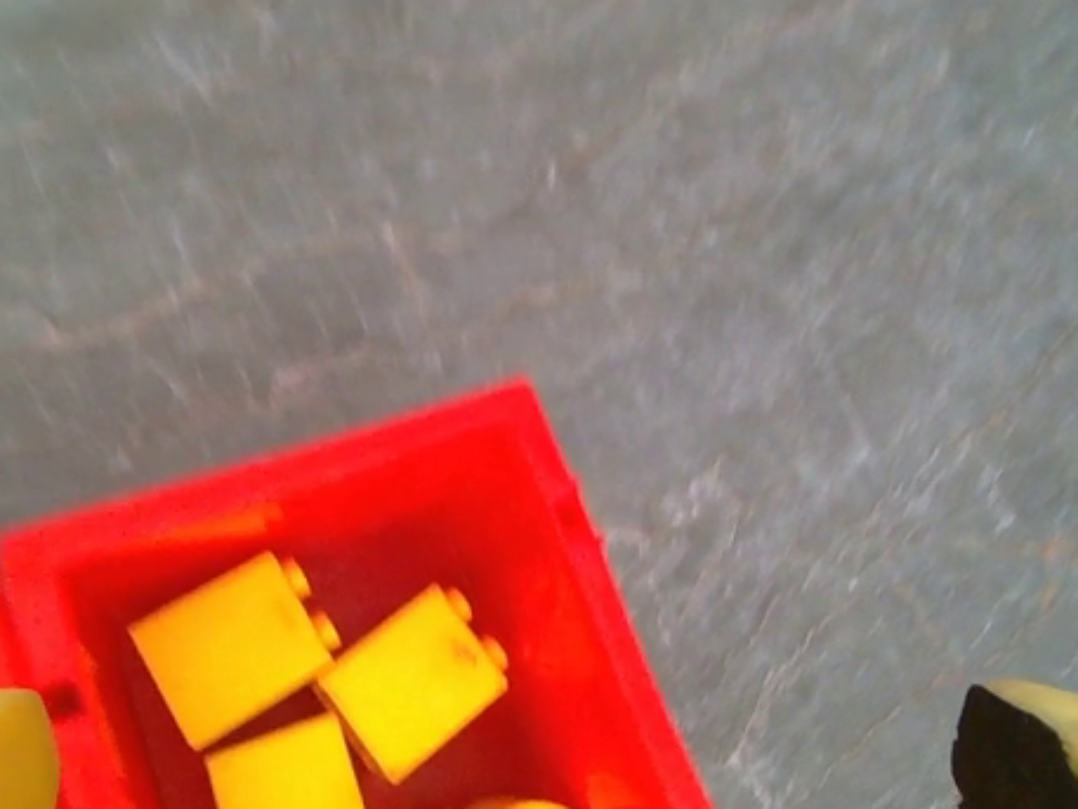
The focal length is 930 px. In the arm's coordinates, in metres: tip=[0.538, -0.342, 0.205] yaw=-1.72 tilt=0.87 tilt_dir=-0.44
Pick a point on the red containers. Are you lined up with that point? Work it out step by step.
Red containers: pixel (628, 647)
Going straight down, the gripper lands at: (314, 746)
Gap right in the image ≈ 0.063 m
Gap up in the image ≈ 0.020 m
Image right, in the arm's axes = (cos(yaw), sin(yaw)) = (cos(-1.72), sin(-1.72)) = (-0.149, -0.989)
Image up, in the arm's axes = (-sin(yaw), cos(yaw)) = (0.989, -0.149)
Move = gap right × image right + gap up × image up = 0.063 × (-0.149, -0.989) + 0.020 × (0.989, -0.149) = (0.010, -0.065) m
New position = tip + move = (0.538, -0.342) + (0.010, -0.065) = (0.548, -0.407) m
Length of the move = √(0.010² + (-0.065)²) = 0.066 m
Lined up (within 0.02 m)? 0.066 ≥ 0.02, so no
